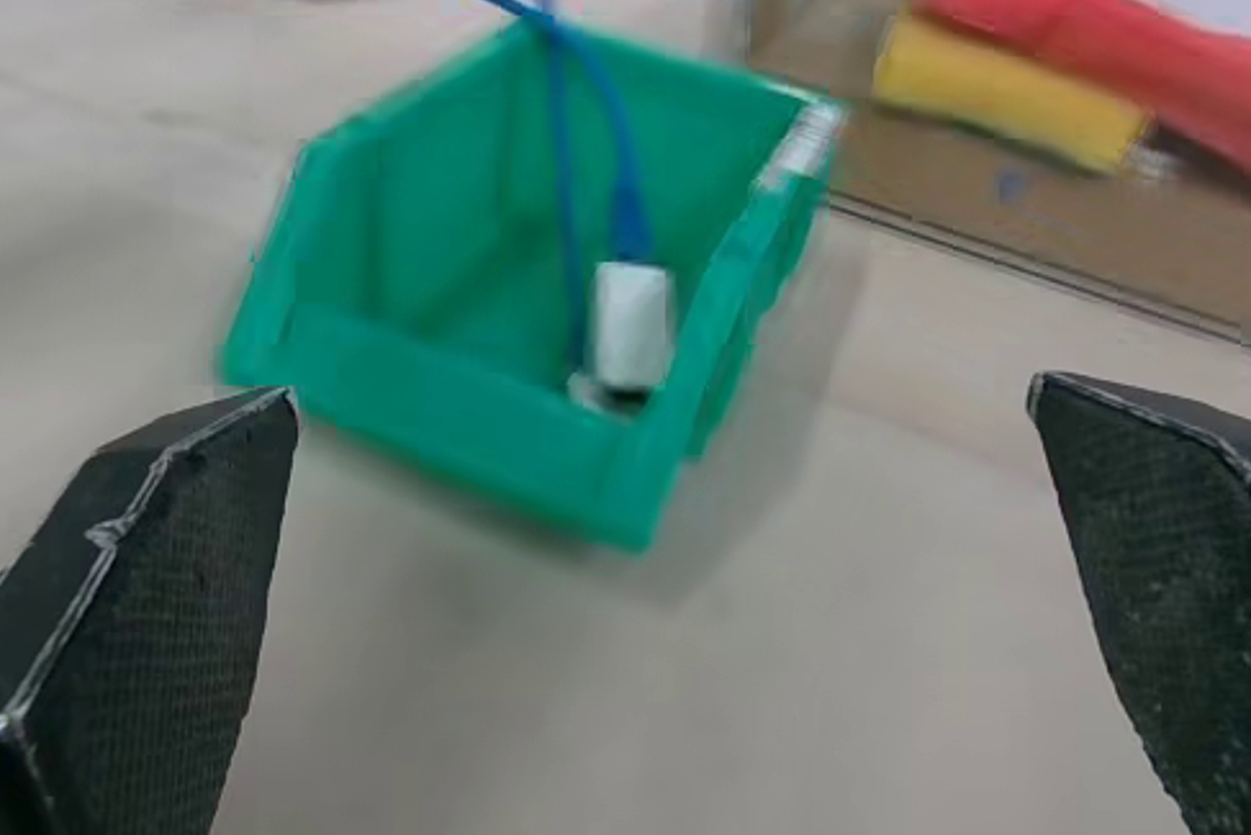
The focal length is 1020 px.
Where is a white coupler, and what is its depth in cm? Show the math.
Location: (633, 322)
Edge pixels: (633, 265), (633, 394)
Size in pixels = 394 - 265 = 129 px
True size ≈ 3.4 cm
Depth = focal length · true size / size in pixels = 1020 · 3.4 / 129 = 26.9 cm
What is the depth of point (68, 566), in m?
0.06
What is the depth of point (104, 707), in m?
0.06
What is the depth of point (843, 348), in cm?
34.5
